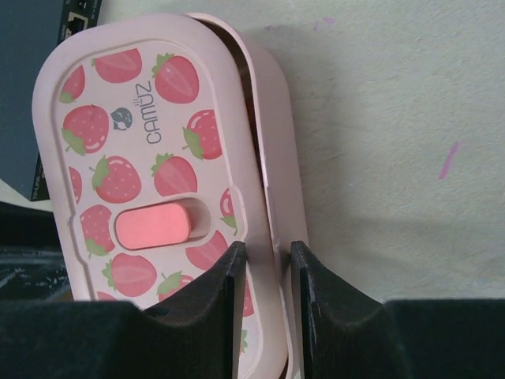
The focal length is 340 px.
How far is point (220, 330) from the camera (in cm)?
7.6
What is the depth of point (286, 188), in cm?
15.7
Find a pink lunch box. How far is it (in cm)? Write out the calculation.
Pixel: (162, 112)
Opposite edges: (55, 217), (300, 185)
Span in pixels = sqrt((300 - 55)^2 + (217 - 185)^2) = 247 px
Physical span ≈ 11.9 cm
Depth = focal length * physical span / span in pixels = 340 * 11.9 / 247 = 16.4 cm
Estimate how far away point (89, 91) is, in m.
0.157
